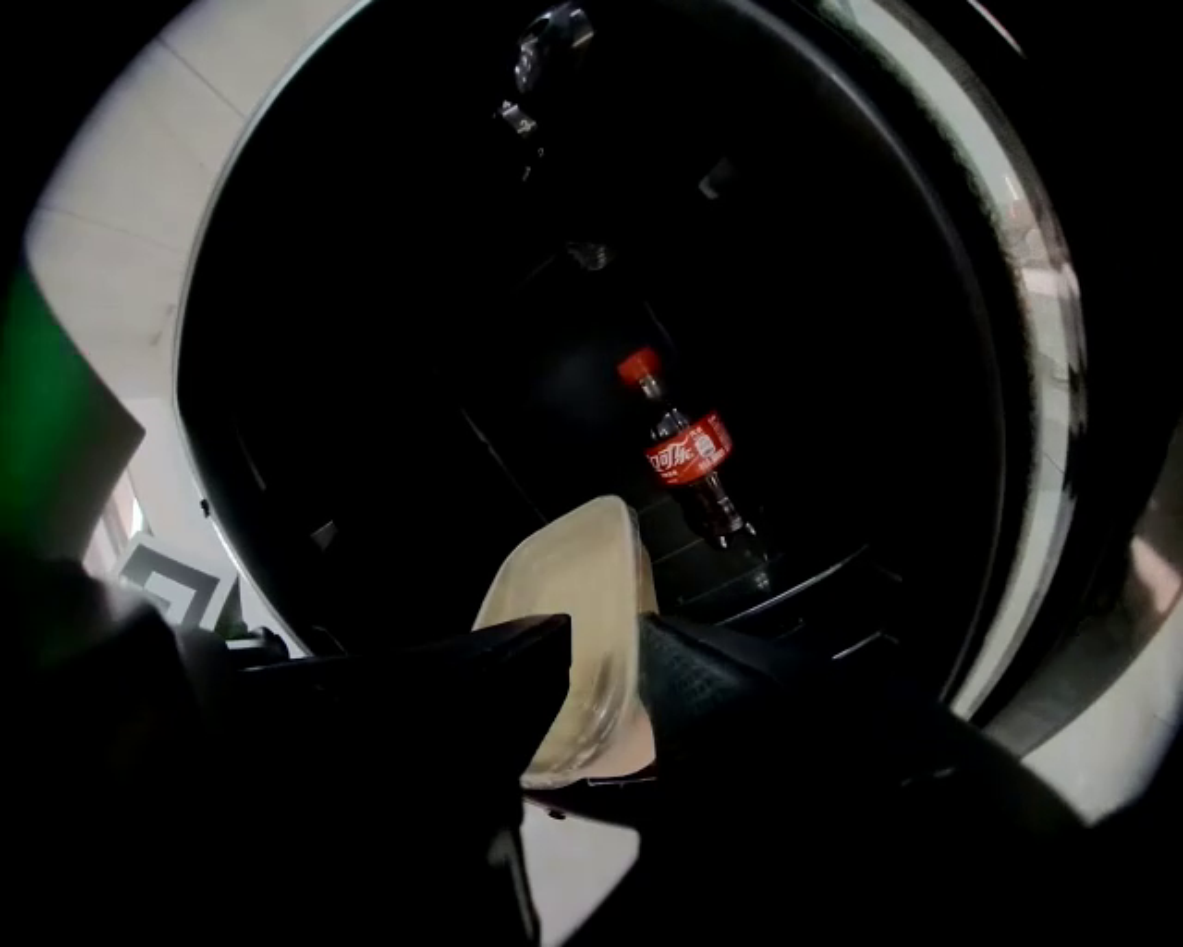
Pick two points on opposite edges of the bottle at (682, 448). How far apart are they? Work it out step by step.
Real size ~ 5.7 cm
Opposite edges: (651, 466), (724, 426)
Size in the image = sqrt((724 - 651)**2 + (466 - 426)**2) = 83 px
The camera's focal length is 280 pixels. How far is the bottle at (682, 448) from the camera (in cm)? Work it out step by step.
Depth = focal length * real size / size in the image = 280 * 5.7 / 83 = 19.2 cm
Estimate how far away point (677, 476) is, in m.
0.188
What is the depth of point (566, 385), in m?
0.360
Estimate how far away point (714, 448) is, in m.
0.177
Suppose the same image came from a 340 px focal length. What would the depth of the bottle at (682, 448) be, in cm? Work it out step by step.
Depth = focal length * real size / size in the image = 340 * 5.7 / 83 = 23.3 cm
